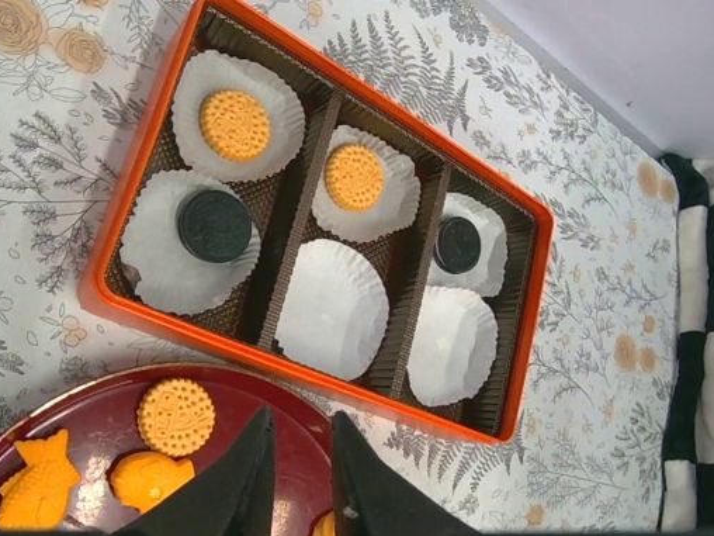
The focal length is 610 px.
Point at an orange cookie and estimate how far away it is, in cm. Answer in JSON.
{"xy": [176, 411], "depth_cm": 37.0}
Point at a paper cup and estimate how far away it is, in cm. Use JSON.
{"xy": [333, 320], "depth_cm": 43.7}
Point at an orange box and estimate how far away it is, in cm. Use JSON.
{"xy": [283, 203], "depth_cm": 40.7}
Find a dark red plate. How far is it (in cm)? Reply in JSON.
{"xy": [93, 408], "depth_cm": 35.1}
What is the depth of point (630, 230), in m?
0.650
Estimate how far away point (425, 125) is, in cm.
42.6
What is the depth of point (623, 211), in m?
0.647
